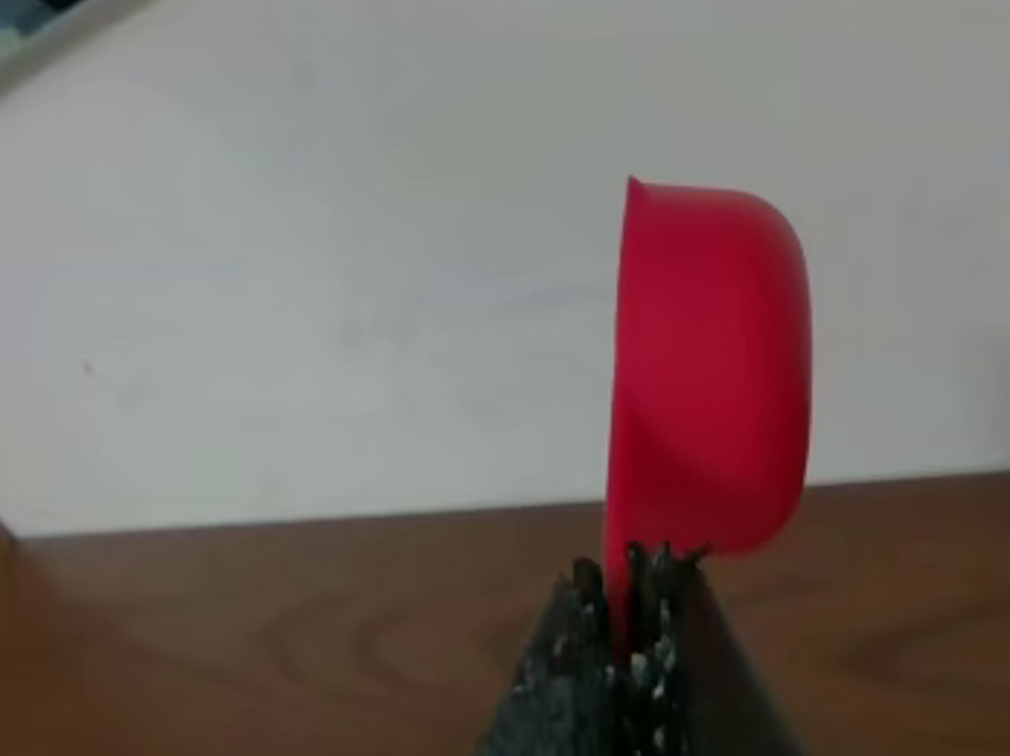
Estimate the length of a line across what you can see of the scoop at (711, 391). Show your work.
True size ≈ 4.3 cm
Opposite edges: (703, 544), (722, 189)
Size in the image = √((722 − 703)² + (544 − 189)²) = 356 px
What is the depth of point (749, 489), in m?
0.10
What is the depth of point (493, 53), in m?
0.43
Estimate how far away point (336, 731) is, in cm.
51.0
